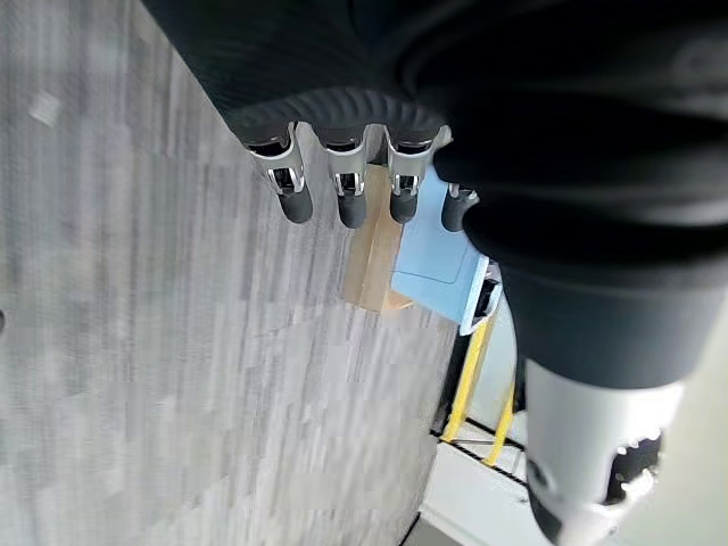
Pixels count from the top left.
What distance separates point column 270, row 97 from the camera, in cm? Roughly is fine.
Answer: About 8 centimetres from the camera.
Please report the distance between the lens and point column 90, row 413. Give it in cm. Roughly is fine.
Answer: Depth: 56 centimetres.
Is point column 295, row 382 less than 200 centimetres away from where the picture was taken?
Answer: yes
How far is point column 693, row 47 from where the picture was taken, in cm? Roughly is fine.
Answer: About 4 centimetres from the camera.
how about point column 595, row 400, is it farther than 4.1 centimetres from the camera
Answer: yes
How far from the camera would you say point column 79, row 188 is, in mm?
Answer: 458 millimetres or so.
